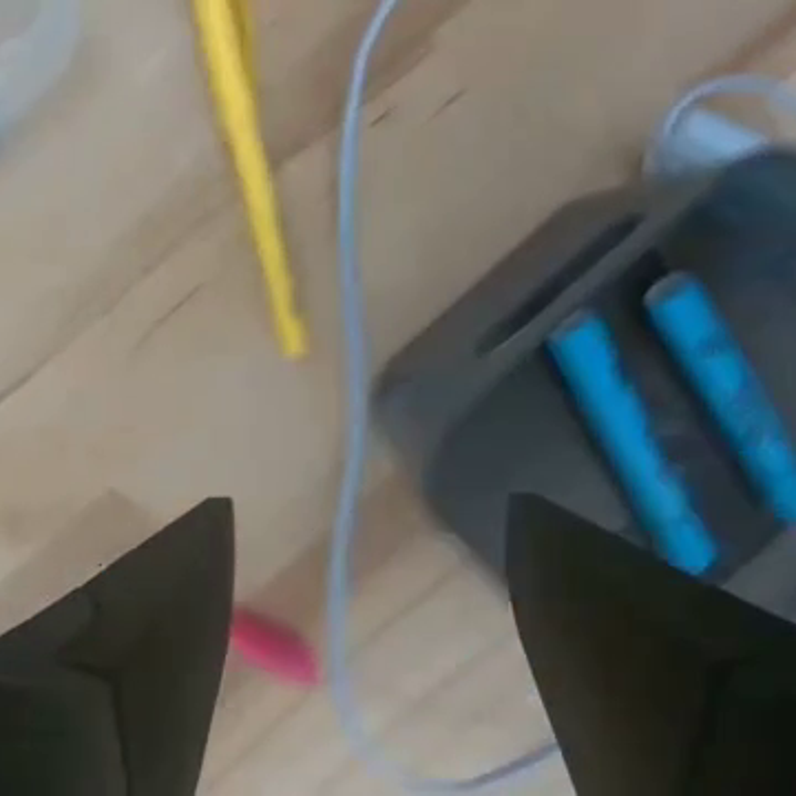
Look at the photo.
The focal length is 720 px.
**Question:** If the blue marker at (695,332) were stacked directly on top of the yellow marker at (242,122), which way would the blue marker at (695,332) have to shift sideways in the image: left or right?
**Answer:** left

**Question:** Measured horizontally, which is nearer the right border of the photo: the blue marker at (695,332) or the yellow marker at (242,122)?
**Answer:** the blue marker

